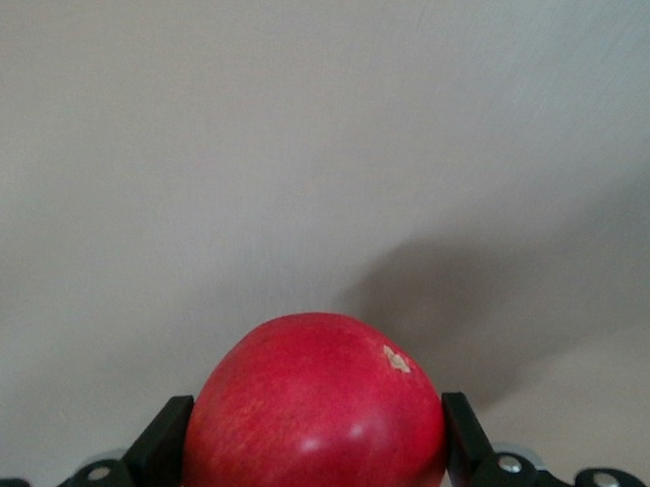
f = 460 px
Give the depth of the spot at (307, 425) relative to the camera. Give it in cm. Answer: 11.6
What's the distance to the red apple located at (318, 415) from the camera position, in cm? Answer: 11.8
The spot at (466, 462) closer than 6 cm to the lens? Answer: no
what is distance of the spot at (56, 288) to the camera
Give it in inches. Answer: 10.1
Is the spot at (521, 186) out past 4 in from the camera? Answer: yes
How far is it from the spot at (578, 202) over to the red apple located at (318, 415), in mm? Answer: 129
